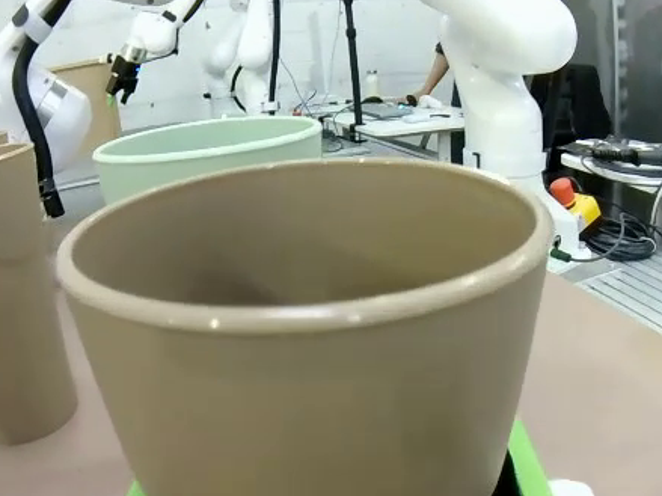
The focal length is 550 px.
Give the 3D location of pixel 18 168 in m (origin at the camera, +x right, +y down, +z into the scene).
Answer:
(-0.155, -0.042, 0.241)

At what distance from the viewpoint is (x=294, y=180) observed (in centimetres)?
12.5

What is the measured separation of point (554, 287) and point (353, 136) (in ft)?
5.577

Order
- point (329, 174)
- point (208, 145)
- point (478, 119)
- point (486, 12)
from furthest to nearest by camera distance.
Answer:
point (478, 119) → point (486, 12) → point (208, 145) → point (329, 174)

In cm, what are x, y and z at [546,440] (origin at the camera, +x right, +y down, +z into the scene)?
(11.5, 9.9, 26.0)

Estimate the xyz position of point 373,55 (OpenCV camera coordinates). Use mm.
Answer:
(260, -1128, 3070)

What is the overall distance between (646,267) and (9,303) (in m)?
0.856

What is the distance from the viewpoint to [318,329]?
5.7cm

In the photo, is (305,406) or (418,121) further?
(418,121)

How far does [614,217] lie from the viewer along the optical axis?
94.2 cm

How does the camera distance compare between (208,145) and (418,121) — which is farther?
(418,121)

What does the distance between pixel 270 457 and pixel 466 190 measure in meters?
0.066

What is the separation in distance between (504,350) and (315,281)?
6.8cm

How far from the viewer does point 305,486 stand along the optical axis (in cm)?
6.7

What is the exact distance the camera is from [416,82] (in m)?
3.232

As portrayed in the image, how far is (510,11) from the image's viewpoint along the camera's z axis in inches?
23.21

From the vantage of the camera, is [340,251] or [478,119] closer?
[340,251]

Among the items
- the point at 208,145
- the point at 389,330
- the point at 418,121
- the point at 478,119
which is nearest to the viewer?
the point at 389,330

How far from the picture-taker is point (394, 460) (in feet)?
0.221

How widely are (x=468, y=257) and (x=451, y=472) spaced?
1.89 inches

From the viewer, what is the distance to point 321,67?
9.348 feet

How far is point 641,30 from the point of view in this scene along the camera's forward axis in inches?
99.75

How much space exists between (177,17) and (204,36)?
1552 mm
